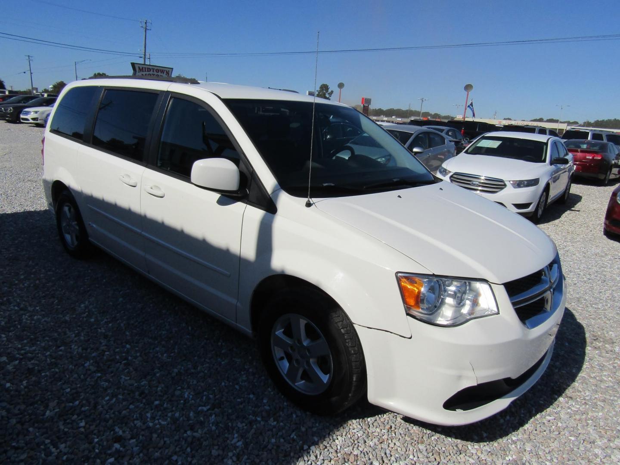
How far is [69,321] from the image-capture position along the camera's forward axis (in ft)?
11.1

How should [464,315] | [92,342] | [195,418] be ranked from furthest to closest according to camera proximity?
[92,342] > [195,418] > [464,315]

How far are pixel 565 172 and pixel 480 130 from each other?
53.4 feet

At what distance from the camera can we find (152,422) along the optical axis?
241 cm

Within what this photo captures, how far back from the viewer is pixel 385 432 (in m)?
2.44

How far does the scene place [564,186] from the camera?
29.8 ft

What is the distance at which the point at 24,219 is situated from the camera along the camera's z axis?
5.95m

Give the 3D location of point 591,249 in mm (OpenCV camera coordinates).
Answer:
(4152, 244, 6336)

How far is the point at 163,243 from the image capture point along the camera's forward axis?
10.4 ft

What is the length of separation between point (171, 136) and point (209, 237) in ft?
2.97

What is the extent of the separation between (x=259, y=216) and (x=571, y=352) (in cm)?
273

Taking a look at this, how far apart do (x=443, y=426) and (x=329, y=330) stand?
95cm

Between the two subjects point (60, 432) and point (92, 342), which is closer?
point (60, 432)

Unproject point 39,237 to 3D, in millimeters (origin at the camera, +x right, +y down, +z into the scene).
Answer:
(-3308, 55, 5266)

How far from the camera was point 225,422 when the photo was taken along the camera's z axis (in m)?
2.44

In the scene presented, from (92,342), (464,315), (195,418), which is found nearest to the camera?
(464,315)

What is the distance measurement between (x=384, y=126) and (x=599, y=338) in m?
7.04

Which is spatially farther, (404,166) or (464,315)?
(404,166)

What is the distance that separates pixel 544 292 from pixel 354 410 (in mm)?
1289

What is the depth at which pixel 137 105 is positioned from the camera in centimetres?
353

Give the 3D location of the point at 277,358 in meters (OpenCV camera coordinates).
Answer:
(-0.20, 0.77, 2.62)

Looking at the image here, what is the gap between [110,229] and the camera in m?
3.76
